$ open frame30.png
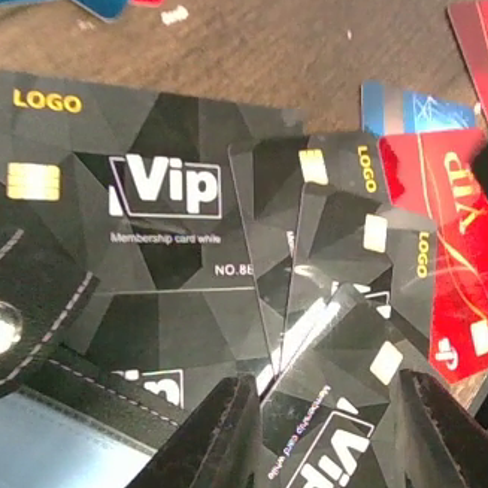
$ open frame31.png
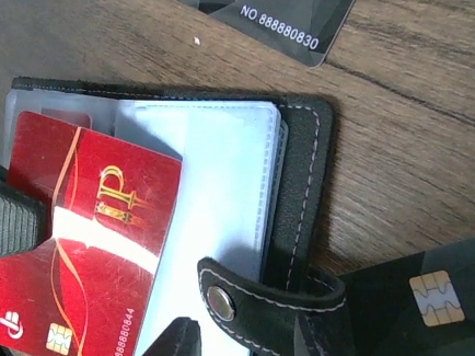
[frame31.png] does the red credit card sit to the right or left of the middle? left
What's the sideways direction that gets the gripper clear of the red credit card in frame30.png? left
